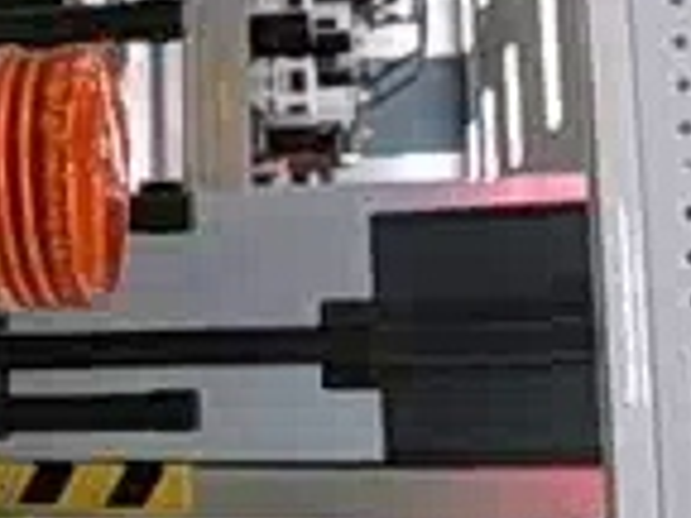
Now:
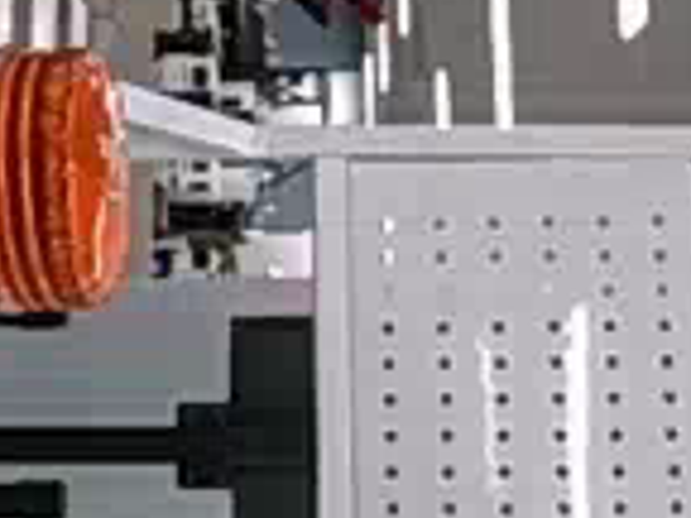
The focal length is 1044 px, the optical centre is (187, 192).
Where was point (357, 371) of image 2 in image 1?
[649, 184]
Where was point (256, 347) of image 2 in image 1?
[397, 244]
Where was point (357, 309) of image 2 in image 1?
[645, 109]
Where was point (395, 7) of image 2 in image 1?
out of view
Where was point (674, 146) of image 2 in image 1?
out of view
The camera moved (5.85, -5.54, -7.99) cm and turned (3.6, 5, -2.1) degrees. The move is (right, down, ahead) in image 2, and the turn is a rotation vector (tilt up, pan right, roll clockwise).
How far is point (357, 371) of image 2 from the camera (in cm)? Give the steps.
Match in image 1: (649, 184)
Lens distortion: small
Corrected for the turn = (649, 184) rotated by (-3.6, -5, 2.1) degrees = (543, 264)
Parallax in x = 543 - 357 = 186 px
Pixels from centre = 543 - 187 = 356 px
Depth = (focal length * move right - pixels from centre * move ahead) / parallax = (1044 * 5.85 - 356 * (-7.99)) / 186 = (6107.4 - (-2844.44)) / 186 = 8951.84 / 186 = 48.1 cm
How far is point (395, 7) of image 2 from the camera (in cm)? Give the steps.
Match in image 1: out of view, so can't triangulate
Depth by eye ≈ 718.0 cm
